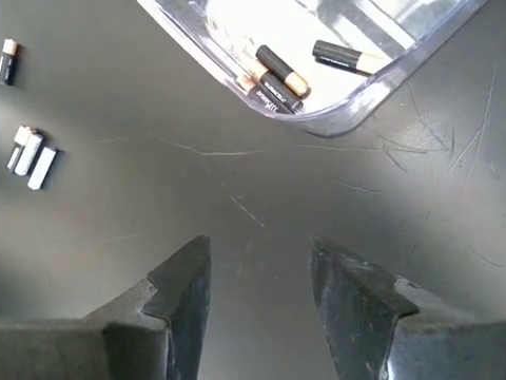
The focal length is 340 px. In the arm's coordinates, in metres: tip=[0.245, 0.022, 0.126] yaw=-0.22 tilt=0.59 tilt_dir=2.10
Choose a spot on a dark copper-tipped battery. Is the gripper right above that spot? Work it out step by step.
Dark copper-tipped battery: at (265, 77)
Going straight down, the gripper lands at: (320, 230)
Gap right in the picture ≈ -0.032 m
Gap up in the picture ≈ 0.105 m
Picture right, in the arm's axes = (cos(yaw), sin(yaw)) = (cos(-0.22), sin(-0.22)) = (0.976, -0.218)
Picture up, in the arm's axes = (-sin(yaw), cos(yaw)) = (0.218, 0.976)
Move = gap right × picture right + gap up × picture up = -0.032 × (0.976, -0.218) + 0.105 × (0.218, 0.976) = (-0.008, 0.109) m
New position = tip + move = (0.245, 0.022) + (-0.008, 0.109) = (0.237, 0.131) m
Distance to move = √((-0.008)² + 0.109²) = 0.109 m
Lined up (within 0.02 m)? 0.109 ≥ 0.02, so no
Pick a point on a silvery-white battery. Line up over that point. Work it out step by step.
Silvery-white battery: at (44, 163)
Going straight down, the gripper lands at: (320, 230)
Gap right in the picture ≈ -0.244 m
Gap up in the picture ≈ 0.058 m
Picture right, in the arm's axes = (cos(yaw), sin(yaw)) = (cos(-0.22), sin(-0.22)) = (0.976, -0.218)
Picture up, in the arm's axes = (-sin(yaw), cos(yaw)) = (0.218, 0.976)
Move = gap right × picture right + gap up × picture up = -0.244 × (0.976, -0.218) + 0.058 × (0.218, 0.976) = (-0.226, 0.110) m
New position = tip + move = (0.245, 0.022) + (-0.226, 0.110) = (0.019, 0.132) m
Distance to move = √((-0.226)² + 0.110²) = 0.251 m
Already lined up (within 0.02 m)? 0.251 ≥ 0.02, so no
